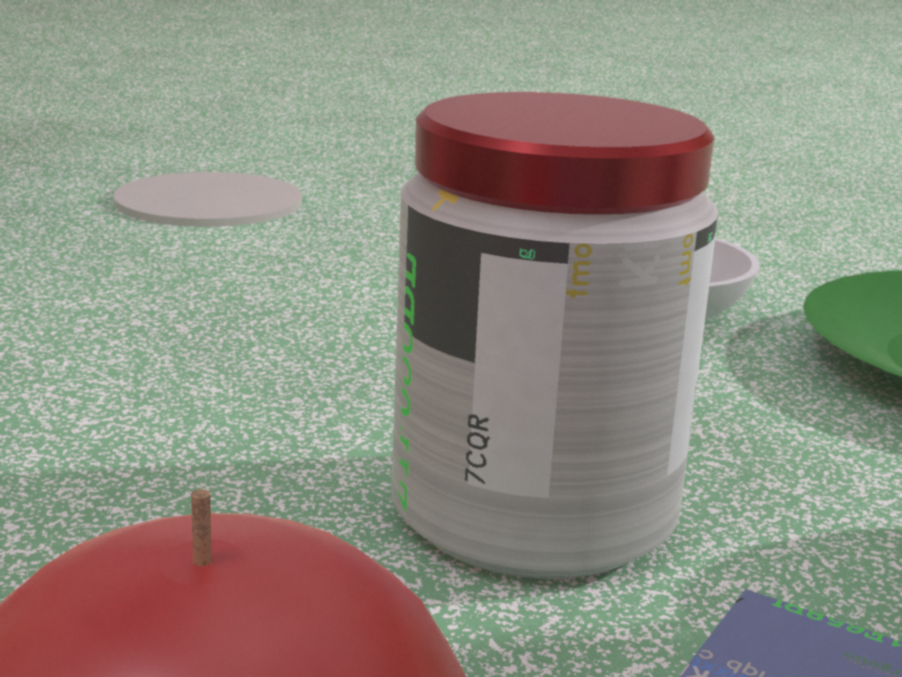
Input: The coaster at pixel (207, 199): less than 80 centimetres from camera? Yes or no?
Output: yes
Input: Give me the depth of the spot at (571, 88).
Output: approximately 98.9 centimetres
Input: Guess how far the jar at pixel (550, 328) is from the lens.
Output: approximately 27.1 centimetres
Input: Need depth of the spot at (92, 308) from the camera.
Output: approximately 46.4 centimetres
